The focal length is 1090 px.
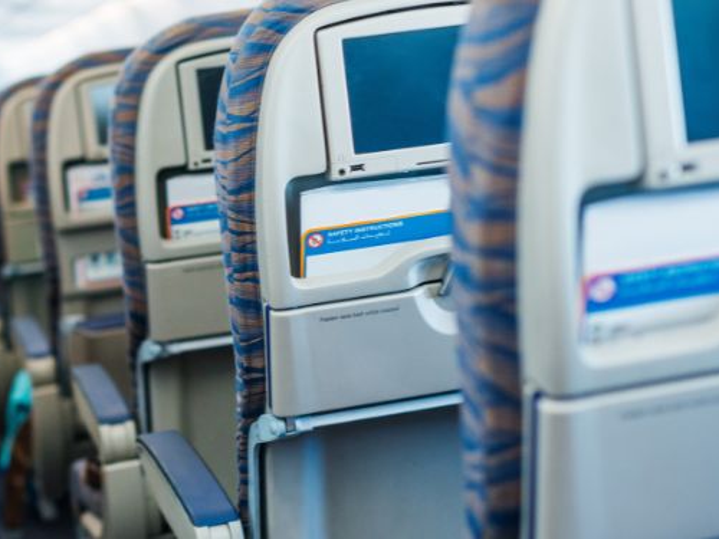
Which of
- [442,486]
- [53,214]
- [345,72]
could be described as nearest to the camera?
[345,72]

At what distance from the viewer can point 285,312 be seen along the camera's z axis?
156 centimetres

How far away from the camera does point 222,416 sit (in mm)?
2420

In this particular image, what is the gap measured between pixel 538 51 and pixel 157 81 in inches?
56.0

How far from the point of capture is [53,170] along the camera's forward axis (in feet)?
10.5

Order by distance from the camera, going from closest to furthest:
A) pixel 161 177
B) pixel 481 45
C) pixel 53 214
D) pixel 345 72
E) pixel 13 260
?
1. pixel 481 45
2. pixel 345 72
3. pixel 161 177
4. pixel 53 214
5. pixel 13 260

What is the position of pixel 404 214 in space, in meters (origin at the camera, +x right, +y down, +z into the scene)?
(0.07, -0.08, 1.64)

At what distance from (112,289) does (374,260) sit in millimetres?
1962

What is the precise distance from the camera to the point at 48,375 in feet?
10.3

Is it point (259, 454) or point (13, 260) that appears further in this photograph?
point (13, 260)

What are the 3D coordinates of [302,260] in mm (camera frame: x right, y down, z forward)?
(-82, -12, 1569)

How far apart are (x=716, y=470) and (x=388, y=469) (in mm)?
877

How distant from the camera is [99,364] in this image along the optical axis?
9.46 ft

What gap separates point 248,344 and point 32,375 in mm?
1695

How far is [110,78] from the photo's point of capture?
320 centimetres

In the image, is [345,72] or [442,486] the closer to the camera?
[345,72]

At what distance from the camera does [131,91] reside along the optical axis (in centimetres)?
220

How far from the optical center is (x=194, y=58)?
217 cm

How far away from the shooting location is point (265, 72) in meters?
1.50

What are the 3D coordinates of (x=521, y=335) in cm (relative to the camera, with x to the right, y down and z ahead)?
(13, 6, 92)

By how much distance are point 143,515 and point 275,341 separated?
3.10 feet

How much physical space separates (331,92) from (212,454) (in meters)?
1.13

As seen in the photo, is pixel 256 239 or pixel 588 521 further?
pixel 256 239
